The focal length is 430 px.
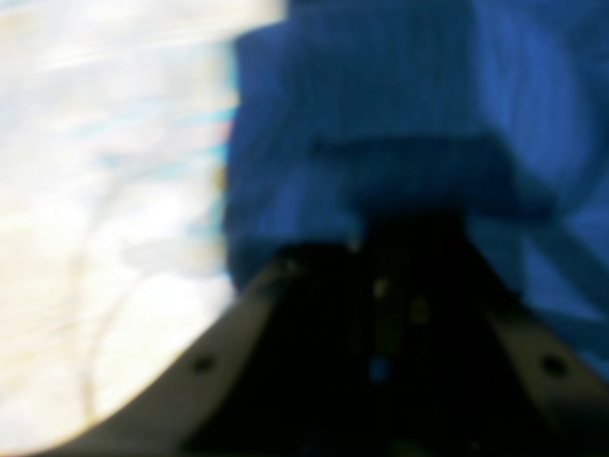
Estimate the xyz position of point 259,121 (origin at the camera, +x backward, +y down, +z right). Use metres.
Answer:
(-0.139, -0.033, -0.013)

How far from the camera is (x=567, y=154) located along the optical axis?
0.378 feet

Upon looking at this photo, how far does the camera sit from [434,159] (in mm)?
126

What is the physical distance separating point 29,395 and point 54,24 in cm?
14.3

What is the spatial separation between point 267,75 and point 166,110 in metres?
0.040

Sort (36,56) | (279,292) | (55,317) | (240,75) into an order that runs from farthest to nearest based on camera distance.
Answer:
1. (55,317)
2. (36,56)
3. (240,75)
4. (279,292)

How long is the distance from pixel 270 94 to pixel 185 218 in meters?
0.055

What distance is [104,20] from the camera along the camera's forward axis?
15.3 centimetres

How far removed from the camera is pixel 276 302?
80mm

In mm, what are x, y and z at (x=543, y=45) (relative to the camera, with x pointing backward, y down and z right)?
(-111, -52, 67)

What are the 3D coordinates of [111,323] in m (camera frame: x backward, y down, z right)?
(-0.180, 0.036, -0.071)

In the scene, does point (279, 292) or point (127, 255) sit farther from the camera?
point (127, 255)

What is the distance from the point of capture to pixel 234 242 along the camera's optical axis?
0.489 feet

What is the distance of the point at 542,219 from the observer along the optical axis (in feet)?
0.400

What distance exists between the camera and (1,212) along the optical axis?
0.594 ft

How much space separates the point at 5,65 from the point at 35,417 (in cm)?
13.8

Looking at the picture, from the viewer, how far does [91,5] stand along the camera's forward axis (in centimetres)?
15.3

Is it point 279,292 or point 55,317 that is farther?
point 55,317

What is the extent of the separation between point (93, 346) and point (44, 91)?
94 mm

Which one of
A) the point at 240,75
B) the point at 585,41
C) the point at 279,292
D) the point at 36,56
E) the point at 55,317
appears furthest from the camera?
the point at 55,317

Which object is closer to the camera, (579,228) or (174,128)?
(579,228)

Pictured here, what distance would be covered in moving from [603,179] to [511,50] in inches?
1.86

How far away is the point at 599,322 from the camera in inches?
4.80
